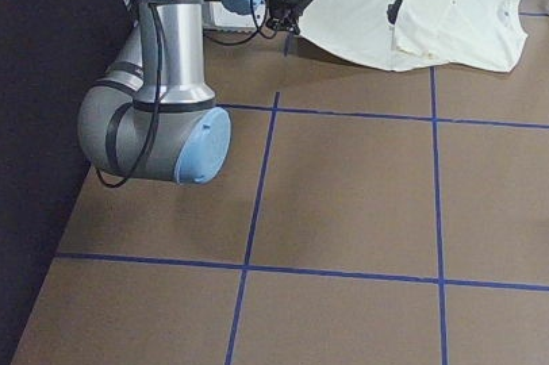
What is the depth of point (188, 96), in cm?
70.0
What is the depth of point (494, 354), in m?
0.925
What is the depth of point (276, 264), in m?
1.025
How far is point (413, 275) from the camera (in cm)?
101.3
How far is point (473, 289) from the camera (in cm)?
99.7
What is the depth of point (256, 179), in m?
1.134
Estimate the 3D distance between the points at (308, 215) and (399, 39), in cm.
56.7
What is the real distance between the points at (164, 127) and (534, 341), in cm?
77.1
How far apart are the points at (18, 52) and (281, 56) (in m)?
0.611
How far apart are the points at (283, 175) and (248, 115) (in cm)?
19.4
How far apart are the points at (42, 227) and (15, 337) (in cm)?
21.7
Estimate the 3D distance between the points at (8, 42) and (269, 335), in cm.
72.4
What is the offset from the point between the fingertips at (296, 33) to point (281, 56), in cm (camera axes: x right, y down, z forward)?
-4.7, 4.8, 7.6
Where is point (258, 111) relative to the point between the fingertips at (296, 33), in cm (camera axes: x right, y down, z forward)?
-9.2, 20.2, -3.1
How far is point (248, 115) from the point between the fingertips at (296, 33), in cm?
24.5
